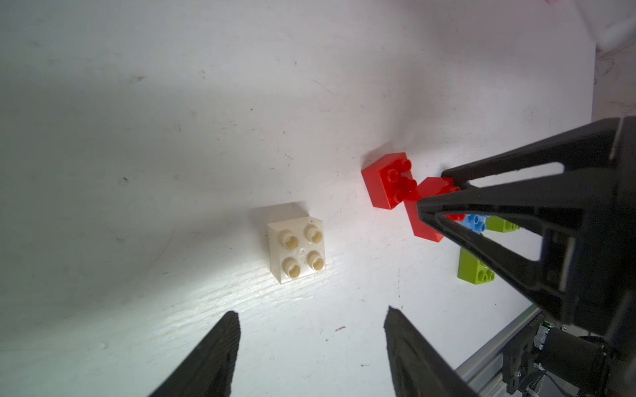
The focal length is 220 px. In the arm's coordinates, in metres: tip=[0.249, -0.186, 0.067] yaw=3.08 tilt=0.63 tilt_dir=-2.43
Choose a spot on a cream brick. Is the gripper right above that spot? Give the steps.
Cream brick: pixel (296, 249)
Going straight down, the gripper lands at: (283, 284)
Gap right in the picture ≈ 0.008 m
Gap up in the picture ≈ 0.020 m
Picture right, in the arm's axes = (cos(yaw), sin(yaw)) = (cos(3.08), sin(3.08)) = (-0.998, 0.062)
Picture up, in the arm's axes = (-sin(yaw), cos(yaw)) = (-0.062, -0.998)
Move = gap right × picture right + gap up × picture up = 0.008 × (-0.998, 0.062) + 0.020 × (-0.062, -0.998) = (-0.009, -0.019) m
New position = tip + move = (0.249, -0.186) + (-0.009, -0.019) = (0.240, -0.205) m
Length of the move = √((-0.009)² + (-0.019)²) = 0.021 m
Lined up (within 0.02 m)? 0.021 ≥ 0.02, so no
